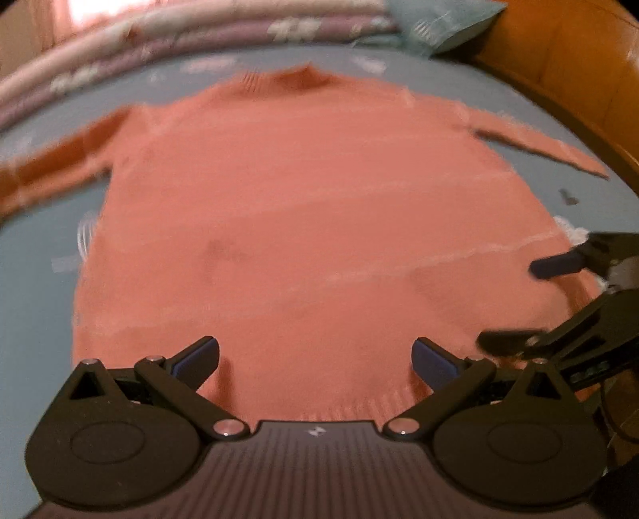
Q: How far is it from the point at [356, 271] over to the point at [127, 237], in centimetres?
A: 18.3
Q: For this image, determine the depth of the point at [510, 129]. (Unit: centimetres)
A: 40.1
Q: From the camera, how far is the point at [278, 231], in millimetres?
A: 220
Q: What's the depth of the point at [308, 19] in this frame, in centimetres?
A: 70.0
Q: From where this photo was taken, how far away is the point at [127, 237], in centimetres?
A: 20.9
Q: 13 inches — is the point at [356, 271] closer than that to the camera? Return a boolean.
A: True
